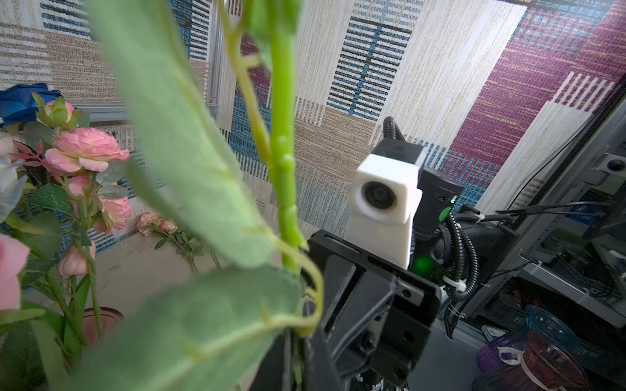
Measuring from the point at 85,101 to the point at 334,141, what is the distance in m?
0.624

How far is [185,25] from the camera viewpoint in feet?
2.055

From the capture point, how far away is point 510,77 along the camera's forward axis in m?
0.506

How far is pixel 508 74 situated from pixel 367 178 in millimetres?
625

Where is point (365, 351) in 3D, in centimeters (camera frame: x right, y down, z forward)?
(4.4, 10.3, 14.8)

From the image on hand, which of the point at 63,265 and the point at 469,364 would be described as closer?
the point at 63,265

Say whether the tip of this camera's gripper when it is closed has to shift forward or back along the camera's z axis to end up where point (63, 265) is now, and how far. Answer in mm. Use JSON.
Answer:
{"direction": "forward", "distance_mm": 174}

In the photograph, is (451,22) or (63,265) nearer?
(63,265)

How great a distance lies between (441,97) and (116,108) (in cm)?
79.4

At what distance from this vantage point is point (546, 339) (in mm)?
502

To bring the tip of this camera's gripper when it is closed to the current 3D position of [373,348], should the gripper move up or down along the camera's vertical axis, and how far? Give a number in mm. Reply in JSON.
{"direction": "down", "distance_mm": 51}

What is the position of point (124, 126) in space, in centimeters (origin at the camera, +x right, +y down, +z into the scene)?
(-47.4, -15.6, 58.8)

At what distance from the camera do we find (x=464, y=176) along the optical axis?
1.976 ft

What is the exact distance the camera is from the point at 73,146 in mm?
237

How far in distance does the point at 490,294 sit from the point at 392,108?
1.983 feet

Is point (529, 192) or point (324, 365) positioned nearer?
point (324, 365)

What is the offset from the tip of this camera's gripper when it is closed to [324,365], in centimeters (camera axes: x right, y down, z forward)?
(0.8, -0.3, -3.0)

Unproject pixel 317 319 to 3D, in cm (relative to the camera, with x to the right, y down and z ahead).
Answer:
(0.6, 4.6, 8.2)

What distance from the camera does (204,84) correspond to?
76.6cm

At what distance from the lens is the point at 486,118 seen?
54.4 cm

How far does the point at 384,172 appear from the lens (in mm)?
130

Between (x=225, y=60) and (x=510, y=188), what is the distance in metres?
0.926

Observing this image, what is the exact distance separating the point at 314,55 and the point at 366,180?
61.7cm

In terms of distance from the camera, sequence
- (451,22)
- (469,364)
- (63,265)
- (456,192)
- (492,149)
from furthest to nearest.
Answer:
(469,364)
(492,149)
(451,22)
(63,265)
(456,192)

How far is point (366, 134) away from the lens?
657mm

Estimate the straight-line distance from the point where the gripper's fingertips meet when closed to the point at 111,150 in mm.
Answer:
293

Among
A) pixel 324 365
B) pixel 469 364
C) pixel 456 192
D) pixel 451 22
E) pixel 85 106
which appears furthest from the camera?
pixel 469 364
